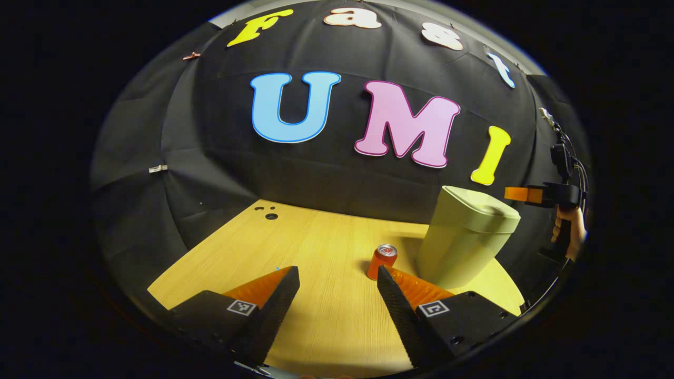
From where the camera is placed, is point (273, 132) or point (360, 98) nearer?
point (360, 98)

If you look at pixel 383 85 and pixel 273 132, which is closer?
pixel 383 85

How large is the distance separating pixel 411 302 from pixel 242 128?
72.1cm

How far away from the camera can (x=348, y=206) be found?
2.295 feet

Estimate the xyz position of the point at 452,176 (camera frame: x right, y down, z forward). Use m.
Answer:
(0.441, -0.076, 0.533)

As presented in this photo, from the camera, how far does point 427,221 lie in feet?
2.160

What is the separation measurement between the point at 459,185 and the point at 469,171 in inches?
3.01

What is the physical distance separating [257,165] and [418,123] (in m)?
0.635

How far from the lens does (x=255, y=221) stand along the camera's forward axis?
59.2 centimetres

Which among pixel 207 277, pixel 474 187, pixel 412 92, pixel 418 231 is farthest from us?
pixel 418 231

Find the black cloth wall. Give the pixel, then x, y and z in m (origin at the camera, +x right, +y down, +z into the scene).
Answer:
(221,158), at (-0.515, -0.181, 0.607)

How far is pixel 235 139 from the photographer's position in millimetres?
562

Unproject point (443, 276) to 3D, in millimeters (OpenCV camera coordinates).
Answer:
(279, 247, 329)

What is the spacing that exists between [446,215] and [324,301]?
37.7 cm

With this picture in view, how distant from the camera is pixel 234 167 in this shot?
2.090 ft

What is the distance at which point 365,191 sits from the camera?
64.9cm

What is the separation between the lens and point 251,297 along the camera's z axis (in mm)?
84

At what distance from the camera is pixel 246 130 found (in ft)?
1.777
